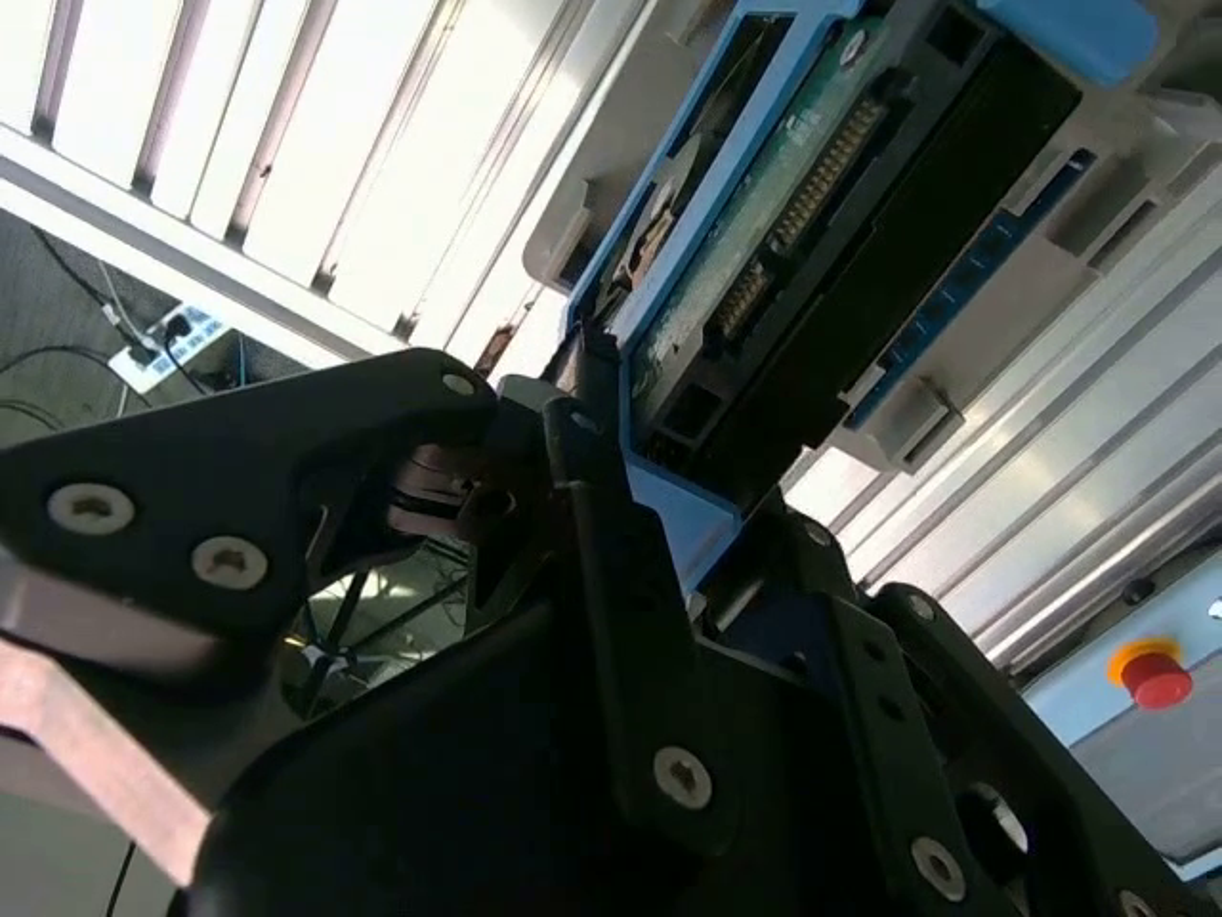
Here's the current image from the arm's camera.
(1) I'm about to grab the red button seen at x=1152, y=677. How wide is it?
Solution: Approx. 1.0 in
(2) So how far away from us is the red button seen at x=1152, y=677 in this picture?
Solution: Approx. 15.1 in
